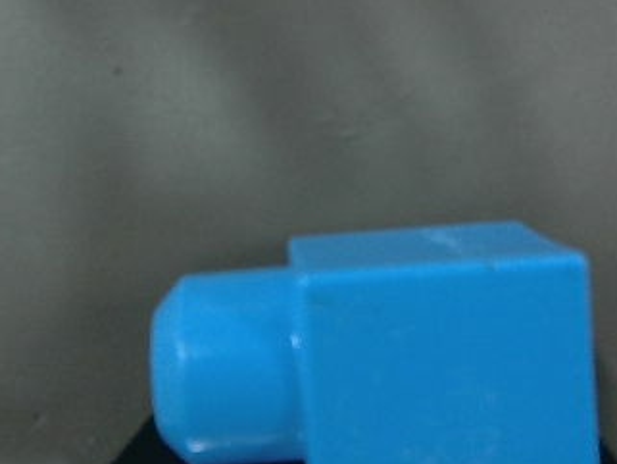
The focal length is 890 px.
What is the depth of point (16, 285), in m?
0.140
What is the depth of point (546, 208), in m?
0.147
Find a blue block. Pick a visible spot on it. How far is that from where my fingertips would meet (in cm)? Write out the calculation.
Where the fingertips would meet: pixel (366, 441), depth ≈ 16.0 cm
Blue block: pixel (414, 362), depth ≈ 11.2 cm
Ahead = object depth - fingertip depth = 11.2 - 16.0 = -4.8 cm
Right of the fingertips ≈ 0.2 cm
Down from the fingertips ≈ -2.7 cm
Distance = √(ahead² + right² + down²) = √((-4.8)² + 0.2² + (-2.7)²) = 5.5 cm
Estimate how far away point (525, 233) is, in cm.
13.5
